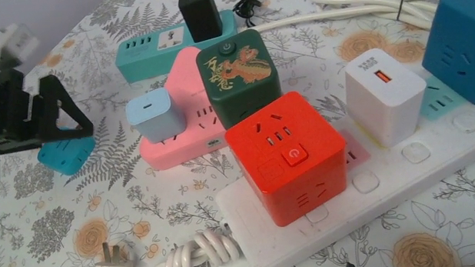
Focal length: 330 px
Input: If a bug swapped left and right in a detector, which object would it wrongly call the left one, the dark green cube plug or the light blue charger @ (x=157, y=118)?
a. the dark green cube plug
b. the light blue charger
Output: a
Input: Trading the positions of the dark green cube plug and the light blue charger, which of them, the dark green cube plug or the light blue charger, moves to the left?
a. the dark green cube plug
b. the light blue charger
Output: a
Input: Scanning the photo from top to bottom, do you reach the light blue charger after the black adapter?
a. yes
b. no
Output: a
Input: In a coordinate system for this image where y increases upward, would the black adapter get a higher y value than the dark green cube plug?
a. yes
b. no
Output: a
